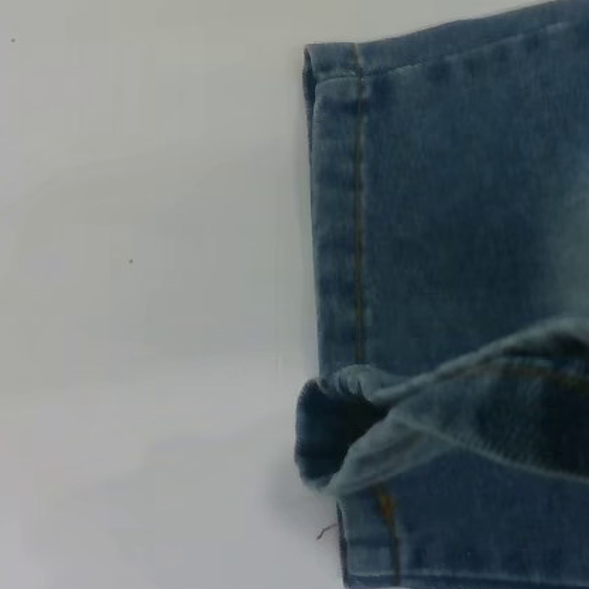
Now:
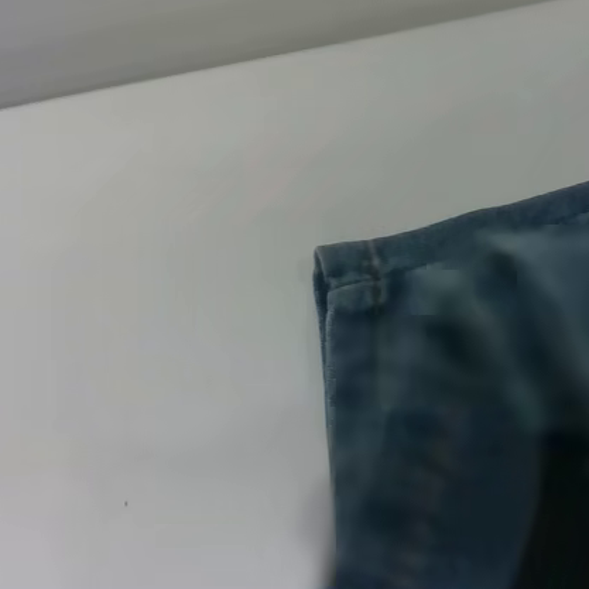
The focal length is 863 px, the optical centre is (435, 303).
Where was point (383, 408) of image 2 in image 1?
[364, 188]
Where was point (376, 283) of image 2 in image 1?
[360, 79]
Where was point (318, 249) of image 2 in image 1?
[308, 46]
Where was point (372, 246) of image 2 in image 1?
[358, 48]
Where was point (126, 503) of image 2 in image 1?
[132, 259]
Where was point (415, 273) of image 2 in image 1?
[397, 72]
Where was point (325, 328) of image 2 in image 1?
[312, 116]
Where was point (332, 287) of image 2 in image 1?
[320, 80]
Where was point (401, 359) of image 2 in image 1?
[382, 146]
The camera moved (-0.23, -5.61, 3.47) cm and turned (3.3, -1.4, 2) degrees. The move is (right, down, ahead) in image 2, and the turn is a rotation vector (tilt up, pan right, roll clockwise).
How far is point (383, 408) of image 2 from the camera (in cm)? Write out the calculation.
Same point in image 1: (364, 188)
Lens distortion: small
Corrected for the turn = (364, 188) rotated by (-3.3, 1.4, -2) degrees = (382, 241)
Disparity in y = 241 - 408 = -167 px
Pixels from centre = 241 - 303 = -62 px
Depth = (focal length · move down - pixels from centre · move ahead) / disparity = (863 · (-5.61) - (-62) · 3.47) / (-167) = (-4841.43 - (-215.14)) / (-167) = -4626.29 / (-167) = 27.7 cm
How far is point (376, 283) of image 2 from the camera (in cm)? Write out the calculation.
Same point in image 1: (360, 79)
Lens distortion: small
Corrected for the turn = (360, 79) rotated by (-3.3, 1.4, -2) degrees = (375, 134)
Disparity in y = 134 - 283 = -149 px
Pixels from centre = 134 - 303 = -169 px
Depth = (focal length · move down - pixels from centre · move ahead) / disparity = (863 · (-5.61) - (-169) · 3.47) / (-149) = (-4841.43 - (-586.43)) / (-149) = -4255 / (-149) = 28.6 cm
